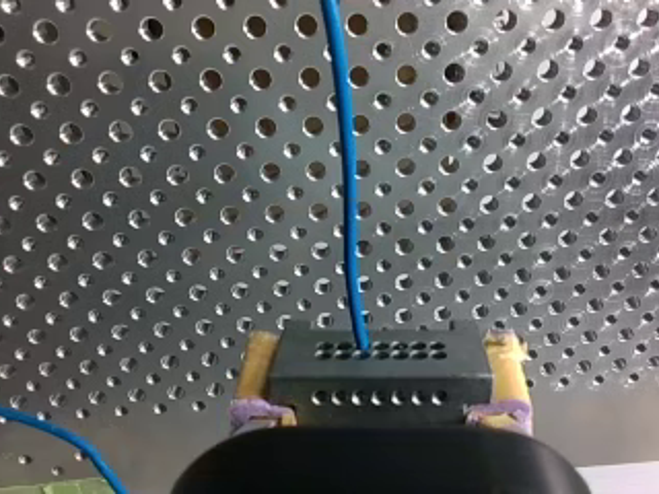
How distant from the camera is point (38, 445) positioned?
0.34m

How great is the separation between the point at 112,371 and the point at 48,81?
5.61 inches

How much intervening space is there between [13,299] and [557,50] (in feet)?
0.88

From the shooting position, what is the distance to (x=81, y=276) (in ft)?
0.97

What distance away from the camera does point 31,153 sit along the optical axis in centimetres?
27.0

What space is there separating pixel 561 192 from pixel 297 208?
12.2cm

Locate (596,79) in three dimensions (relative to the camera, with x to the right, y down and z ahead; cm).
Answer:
(11.3, -7.1, 25.9)

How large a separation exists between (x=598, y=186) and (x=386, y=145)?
3.99 inches

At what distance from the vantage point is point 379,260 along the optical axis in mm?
298

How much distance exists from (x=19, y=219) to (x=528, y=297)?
0.789 ft

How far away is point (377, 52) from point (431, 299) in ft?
0.40

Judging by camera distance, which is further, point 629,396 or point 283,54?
point 629,396

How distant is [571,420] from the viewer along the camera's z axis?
34.6cm

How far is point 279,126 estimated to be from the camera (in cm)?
26.7

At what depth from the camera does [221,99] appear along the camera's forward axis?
0.26 m

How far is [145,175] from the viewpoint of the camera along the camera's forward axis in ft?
0.90

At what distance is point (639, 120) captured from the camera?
0.27m

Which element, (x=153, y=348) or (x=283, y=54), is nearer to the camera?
(x=283, y=54)

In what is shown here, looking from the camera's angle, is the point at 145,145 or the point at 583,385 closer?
the point at 145,145

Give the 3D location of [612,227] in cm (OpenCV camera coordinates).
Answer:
(13.7, -1.0, 29.2)

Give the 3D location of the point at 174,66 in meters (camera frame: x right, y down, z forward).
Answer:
(-0.061, -0.071, 0.255)
